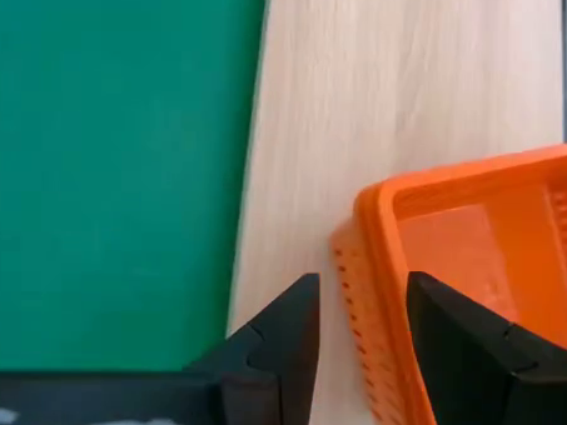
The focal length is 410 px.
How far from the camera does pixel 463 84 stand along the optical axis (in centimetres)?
22.2

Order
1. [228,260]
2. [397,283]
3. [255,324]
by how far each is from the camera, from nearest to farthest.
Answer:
[255,324], [397,283], [228,260]

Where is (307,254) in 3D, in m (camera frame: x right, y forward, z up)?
(0.011, 0.183, -0.019)

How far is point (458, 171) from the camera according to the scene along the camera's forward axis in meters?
0.131

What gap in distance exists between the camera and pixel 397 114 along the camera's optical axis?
0.208 metres

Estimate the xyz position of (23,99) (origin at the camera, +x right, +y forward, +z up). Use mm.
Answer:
(-120, 200, 52)

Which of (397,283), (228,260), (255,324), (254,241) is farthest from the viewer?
(228,260)

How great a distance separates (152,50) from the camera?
22.0cm

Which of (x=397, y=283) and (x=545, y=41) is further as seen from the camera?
(x=545, y=41)

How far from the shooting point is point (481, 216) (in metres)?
0.201

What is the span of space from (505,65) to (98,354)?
0.271m

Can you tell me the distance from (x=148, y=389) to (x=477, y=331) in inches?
2.18

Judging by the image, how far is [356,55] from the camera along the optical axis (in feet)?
0.676

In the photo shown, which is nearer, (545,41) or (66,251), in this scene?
(66,251)

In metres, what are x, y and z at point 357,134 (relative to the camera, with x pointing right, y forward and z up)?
(0.037, 0.199, 0.039)

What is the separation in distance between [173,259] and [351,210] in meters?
0.092

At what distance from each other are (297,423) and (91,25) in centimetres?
21.7

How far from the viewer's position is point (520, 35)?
24.1 cm

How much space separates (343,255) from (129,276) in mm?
105

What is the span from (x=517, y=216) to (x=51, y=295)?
23.2cm

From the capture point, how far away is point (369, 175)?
7.78 inches

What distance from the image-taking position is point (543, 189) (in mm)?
207
